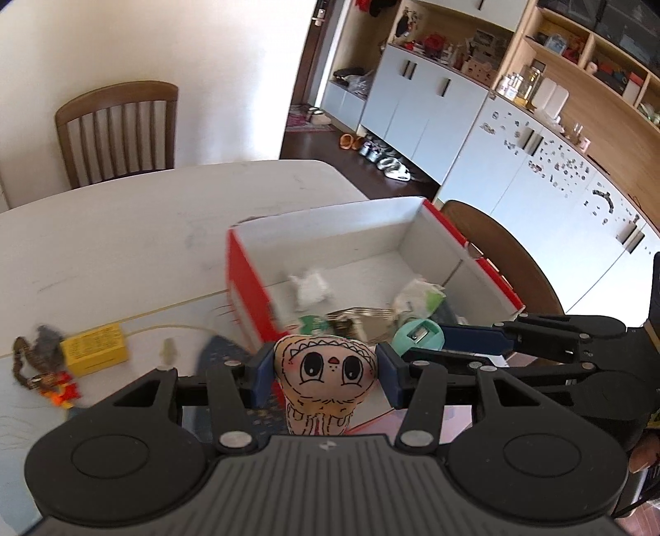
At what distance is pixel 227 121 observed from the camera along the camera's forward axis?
1142 mm

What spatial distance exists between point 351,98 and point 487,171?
1.47 meters

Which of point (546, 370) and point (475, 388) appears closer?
point (475, 388)

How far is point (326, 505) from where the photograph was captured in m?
0.04

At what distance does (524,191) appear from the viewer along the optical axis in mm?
1563

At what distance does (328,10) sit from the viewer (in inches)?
85.00

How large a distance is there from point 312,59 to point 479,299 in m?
3.14

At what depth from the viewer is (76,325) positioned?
0.891 ft

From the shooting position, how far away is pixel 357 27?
227.9cm

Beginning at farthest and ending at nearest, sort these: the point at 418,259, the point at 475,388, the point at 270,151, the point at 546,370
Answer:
the point at 270,151 → the point at 418,259 → the point at 546,370 → the point at 475,388

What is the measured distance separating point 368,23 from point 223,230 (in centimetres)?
307.4

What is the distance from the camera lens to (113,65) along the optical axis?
0.68 meters

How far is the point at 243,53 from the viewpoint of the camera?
0.94 metres

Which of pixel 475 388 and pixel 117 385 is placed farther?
pixel 117 385

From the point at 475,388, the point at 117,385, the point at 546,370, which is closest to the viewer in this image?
the point at 475,388

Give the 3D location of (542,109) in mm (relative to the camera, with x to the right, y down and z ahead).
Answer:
(1433, -1101, 1452)

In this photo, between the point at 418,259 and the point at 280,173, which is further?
the point at 280,173

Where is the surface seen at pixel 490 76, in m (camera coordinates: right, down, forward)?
(1.124, -1.359, 1.574)

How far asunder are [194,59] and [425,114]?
1.70m

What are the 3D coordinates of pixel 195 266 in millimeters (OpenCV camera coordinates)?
(-172, -11, 378)

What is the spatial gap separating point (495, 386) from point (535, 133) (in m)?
1.95

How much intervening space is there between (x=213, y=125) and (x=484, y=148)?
1.61 meters

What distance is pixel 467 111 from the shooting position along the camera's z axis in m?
1.70
